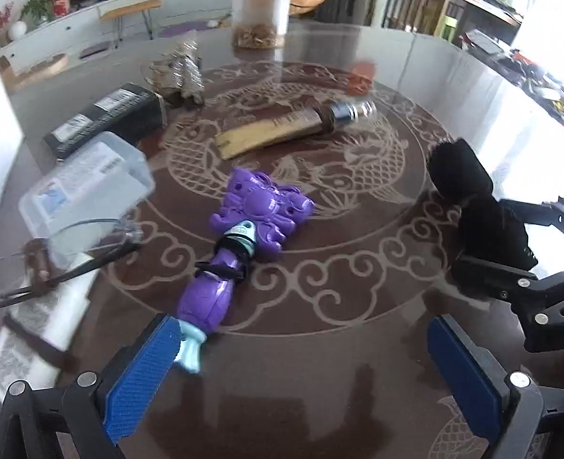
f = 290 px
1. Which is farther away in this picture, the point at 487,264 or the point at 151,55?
The point at 151,55
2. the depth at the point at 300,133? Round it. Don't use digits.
Twenty-two centimetres
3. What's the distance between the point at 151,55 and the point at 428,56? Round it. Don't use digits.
Fifty centimetres
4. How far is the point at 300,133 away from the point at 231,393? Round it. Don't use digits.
Nineteen centimetres
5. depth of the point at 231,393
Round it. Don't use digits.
Twelve centimetres
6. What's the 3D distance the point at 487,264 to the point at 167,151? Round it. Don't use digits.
Twenty-four centimetres
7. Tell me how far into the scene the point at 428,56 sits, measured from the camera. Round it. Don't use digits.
Forty-five centimetres
